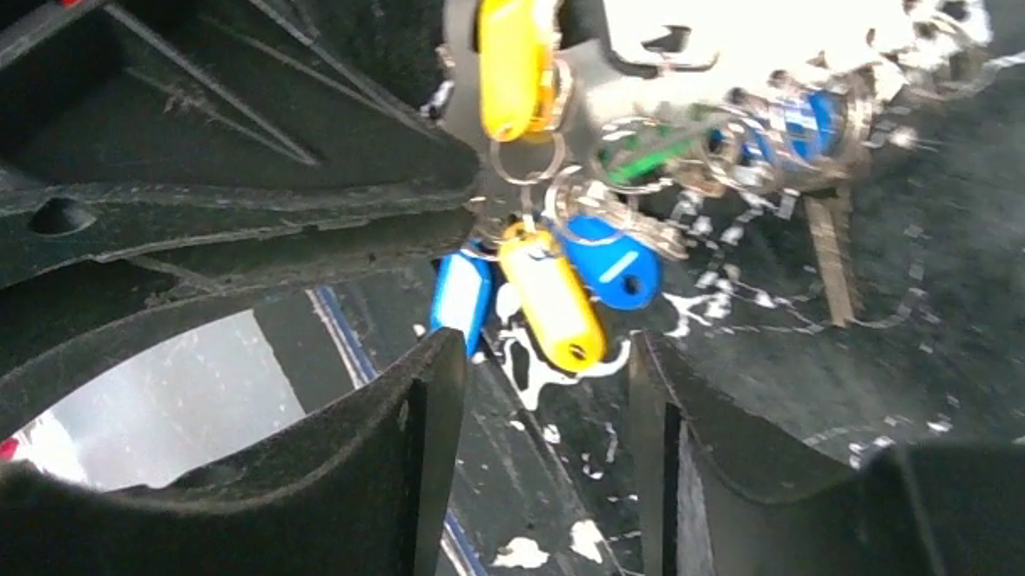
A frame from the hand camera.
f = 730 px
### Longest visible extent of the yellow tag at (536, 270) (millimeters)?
Approximately 49 mm

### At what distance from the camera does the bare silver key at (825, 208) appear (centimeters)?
Approximately 16.9 cm

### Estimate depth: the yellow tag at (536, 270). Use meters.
Approximately 0.219 m

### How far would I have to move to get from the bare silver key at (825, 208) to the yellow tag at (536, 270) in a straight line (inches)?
Approximately 3.4 in

